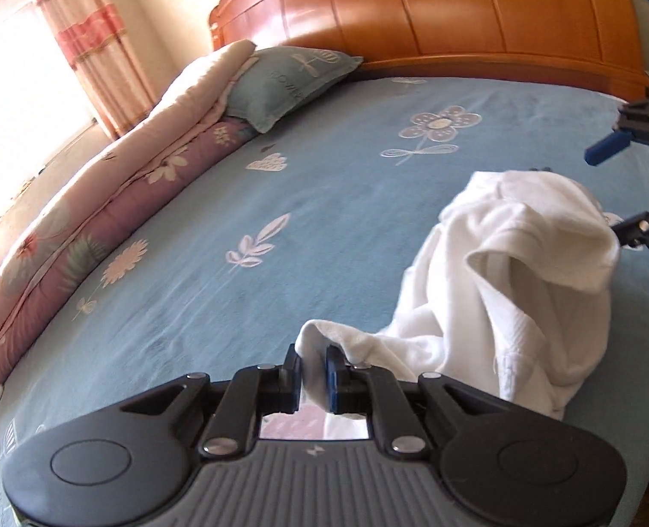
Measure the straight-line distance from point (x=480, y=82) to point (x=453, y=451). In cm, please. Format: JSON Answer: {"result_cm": 84.2}
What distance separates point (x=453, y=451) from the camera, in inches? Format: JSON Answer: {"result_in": 2.2}
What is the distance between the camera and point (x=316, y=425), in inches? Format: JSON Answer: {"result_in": 9.4}
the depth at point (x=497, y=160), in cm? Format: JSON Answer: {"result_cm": 40.1}
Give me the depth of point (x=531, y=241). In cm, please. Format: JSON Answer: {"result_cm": 13.8}
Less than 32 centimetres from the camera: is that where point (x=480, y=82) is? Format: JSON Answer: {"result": false}
